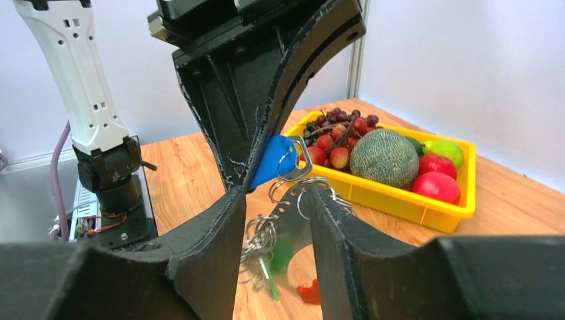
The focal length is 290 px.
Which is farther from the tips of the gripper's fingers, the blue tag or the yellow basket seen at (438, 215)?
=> yellow basket
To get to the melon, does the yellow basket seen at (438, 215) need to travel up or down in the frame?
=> up
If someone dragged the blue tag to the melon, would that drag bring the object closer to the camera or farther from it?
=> farther
